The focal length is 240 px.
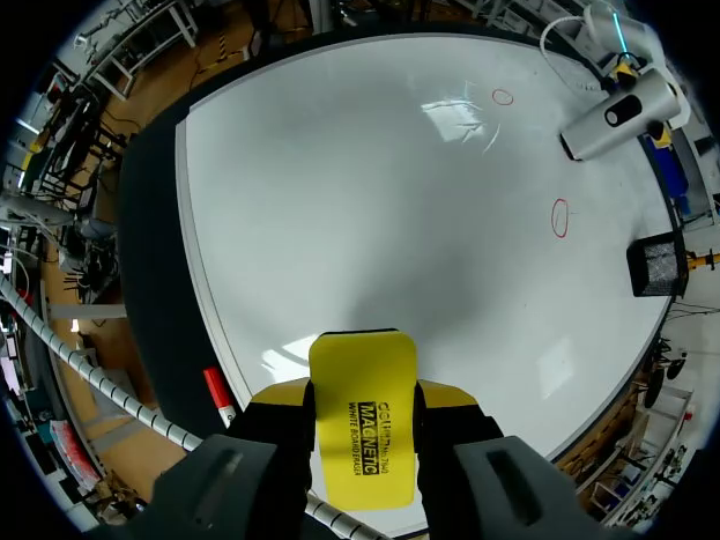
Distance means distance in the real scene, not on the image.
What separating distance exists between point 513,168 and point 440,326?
171mm

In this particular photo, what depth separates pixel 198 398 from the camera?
173mm

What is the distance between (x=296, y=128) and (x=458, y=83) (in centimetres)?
19.1

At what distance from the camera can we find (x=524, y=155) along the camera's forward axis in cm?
19.3

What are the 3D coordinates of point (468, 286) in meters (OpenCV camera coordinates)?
(0.086, 0.012, 0.180)

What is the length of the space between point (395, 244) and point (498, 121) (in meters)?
0.188

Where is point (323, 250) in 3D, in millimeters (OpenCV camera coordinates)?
(-28, -15, 185)

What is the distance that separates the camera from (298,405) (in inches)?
3.04

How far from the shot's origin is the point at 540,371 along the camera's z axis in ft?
0.558

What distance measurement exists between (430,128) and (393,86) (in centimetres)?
6.9

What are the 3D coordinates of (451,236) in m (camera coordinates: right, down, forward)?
(0.073, -0.027, 0.185)

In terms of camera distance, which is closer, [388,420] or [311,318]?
[388,420]

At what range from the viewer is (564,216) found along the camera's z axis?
7.29 inches

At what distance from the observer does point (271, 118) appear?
0.200m

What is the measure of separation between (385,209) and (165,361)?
259mm

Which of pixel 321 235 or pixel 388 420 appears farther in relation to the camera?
pixel 321 235

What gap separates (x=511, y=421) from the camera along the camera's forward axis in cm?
16.5

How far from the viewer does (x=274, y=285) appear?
18.3 centimetres

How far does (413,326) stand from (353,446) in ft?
0.348

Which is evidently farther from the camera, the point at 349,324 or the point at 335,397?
the point at 349,324

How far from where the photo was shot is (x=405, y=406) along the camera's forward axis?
93 millimetres
